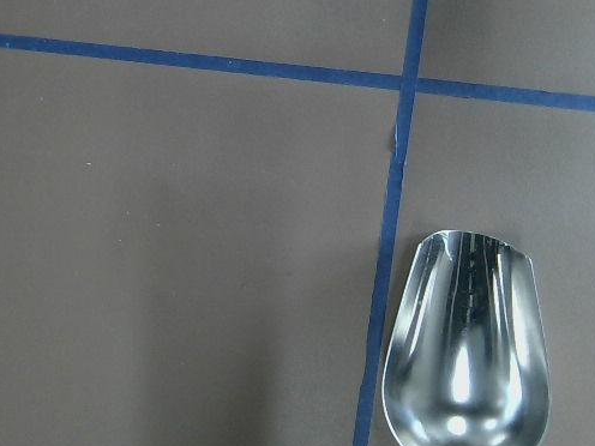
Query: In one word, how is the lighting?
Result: Dim
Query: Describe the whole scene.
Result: A plain grey-brown surface fills the view, with one blue line running across the upper part and another running from top to bottom, right of centre. A shiny, scoop-like metal piece is at the lower right. The rest of the surface is mostly bare, with a few tiny specks.
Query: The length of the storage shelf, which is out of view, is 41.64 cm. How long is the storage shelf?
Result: The storage shelf is 41.64 cm long.
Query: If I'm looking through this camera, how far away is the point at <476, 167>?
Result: 37.4 centimetres
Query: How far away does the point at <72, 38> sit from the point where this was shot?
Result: 38.6 centimetres
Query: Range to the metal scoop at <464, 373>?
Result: 35.6 centimetres
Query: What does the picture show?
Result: A shiny, curved metal object shaped like a scoop is on a grey-brown surface marked with crossing blue lines.
